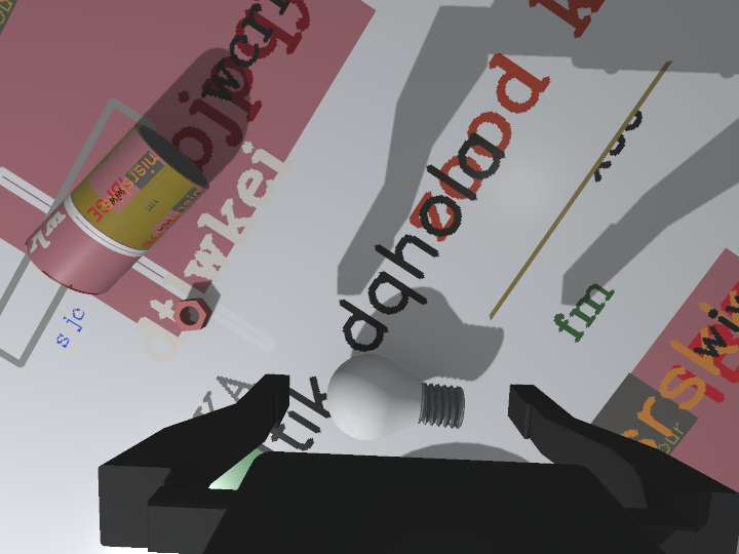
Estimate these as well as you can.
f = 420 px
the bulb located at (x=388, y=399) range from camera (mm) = 157
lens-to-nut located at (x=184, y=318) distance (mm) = 183
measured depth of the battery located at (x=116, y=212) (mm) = 150
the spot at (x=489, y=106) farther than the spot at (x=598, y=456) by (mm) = 65
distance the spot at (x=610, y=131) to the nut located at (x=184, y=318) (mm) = 195
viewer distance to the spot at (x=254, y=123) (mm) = 177
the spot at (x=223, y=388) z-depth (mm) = 190
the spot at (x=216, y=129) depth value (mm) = 177
